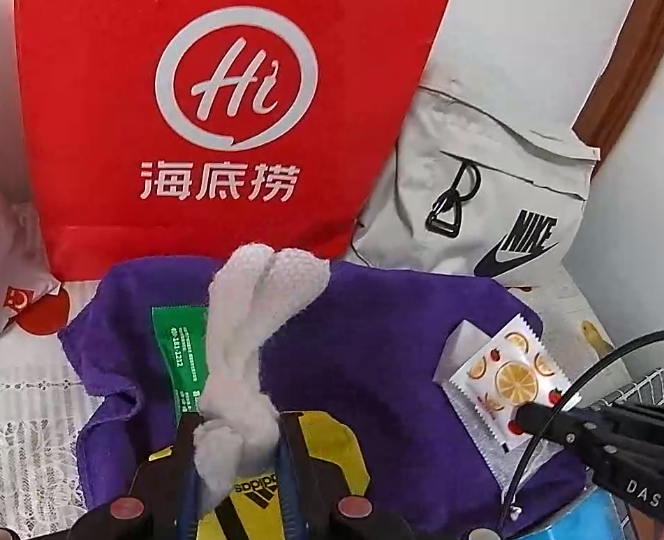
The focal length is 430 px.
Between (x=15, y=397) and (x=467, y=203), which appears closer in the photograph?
(x=15, y=397)

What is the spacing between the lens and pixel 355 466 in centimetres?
21.2

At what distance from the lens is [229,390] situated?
12.1 centimetres

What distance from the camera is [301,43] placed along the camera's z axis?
0.20m

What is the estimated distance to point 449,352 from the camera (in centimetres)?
31.6

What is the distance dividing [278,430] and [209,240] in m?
0.19

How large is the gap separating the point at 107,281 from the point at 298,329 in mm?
135

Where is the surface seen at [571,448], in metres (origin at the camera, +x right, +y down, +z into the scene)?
(0.141, 0.092, 0.200)

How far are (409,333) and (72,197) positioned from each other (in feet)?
0.86

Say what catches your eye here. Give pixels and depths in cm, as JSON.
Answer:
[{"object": "white knotted cloth", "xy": [252, 335], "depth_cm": 13.2}]

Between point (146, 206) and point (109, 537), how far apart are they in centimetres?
21.6

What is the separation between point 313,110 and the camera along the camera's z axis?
23.4 centimetres

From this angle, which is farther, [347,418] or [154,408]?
[347,418]

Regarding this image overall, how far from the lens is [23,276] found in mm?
237

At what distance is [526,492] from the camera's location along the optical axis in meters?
0.26

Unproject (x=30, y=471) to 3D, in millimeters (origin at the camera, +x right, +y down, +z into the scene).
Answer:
(-159, 109, 171)

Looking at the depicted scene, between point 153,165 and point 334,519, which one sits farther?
point 153,165

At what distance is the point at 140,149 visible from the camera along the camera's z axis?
21.2 centimetres
